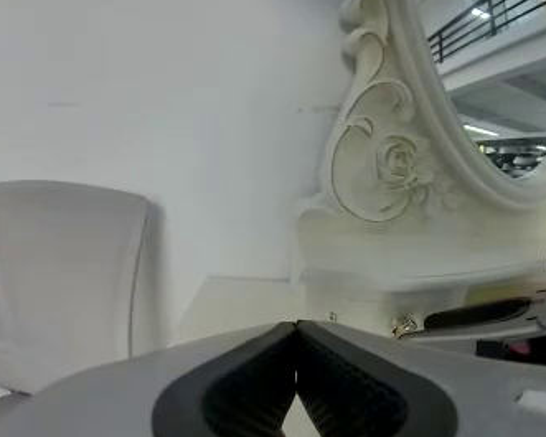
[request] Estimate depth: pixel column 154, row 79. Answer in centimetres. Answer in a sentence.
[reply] It's 31.5 cm away.
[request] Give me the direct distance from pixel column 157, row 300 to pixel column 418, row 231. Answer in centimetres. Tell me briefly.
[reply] Around 41.1 cm.
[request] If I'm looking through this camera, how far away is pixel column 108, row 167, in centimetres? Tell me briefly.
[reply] Somewhere near 34.4 cm.
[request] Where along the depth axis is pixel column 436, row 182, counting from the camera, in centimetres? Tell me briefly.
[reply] Approximately 29.3 cm.
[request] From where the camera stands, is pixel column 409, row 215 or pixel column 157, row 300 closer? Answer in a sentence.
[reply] The closer one is pixel column 409, row 215.
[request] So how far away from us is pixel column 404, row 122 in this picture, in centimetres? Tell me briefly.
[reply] Around 27.5 cm.
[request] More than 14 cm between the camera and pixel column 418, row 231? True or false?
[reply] True
